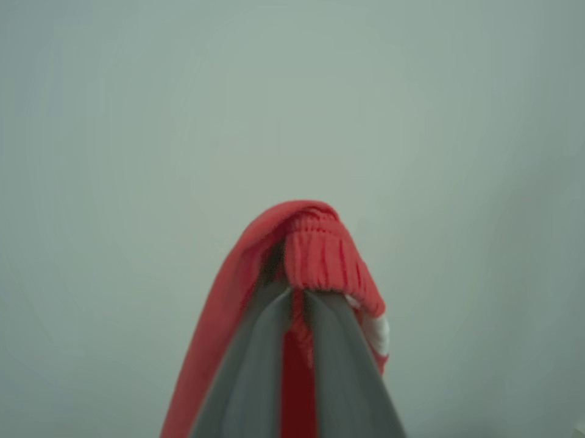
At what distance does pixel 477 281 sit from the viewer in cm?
61.0

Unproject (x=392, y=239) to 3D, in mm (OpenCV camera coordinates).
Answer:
(169, 35, 511)

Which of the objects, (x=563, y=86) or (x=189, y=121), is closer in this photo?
(x=189, y=121)

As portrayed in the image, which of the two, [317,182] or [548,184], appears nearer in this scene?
[317,182]

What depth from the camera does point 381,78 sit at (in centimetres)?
45.5

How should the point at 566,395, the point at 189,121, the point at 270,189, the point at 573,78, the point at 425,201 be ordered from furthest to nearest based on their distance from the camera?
the point at 566,395 → the point at 573,78 → the point at 425,201 → the point at 270,189 → the point at 189,121

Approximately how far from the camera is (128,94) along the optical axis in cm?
36.4

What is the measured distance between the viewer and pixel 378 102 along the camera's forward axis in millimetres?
456

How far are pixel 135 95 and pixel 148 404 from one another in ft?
1.610

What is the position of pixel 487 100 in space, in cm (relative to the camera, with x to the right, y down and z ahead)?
(34.7, -21.3, 53.5)

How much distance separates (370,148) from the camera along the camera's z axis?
0.463 meters

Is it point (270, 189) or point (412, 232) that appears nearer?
point (270, 189)

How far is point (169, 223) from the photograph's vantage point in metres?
0.421

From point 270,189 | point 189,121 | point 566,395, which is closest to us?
point 189,121

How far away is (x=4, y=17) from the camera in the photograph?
305 millimetres

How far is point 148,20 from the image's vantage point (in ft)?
1.138

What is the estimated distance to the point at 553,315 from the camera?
713 millimetres

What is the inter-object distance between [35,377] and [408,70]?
2.426 feet

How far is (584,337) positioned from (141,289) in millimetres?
1077

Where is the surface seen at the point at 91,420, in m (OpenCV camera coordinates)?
(-0.331, 0.332, 0.477)

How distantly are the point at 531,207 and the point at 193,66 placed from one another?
67.7cm

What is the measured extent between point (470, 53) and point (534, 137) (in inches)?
8.56

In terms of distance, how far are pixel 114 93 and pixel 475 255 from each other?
664mm
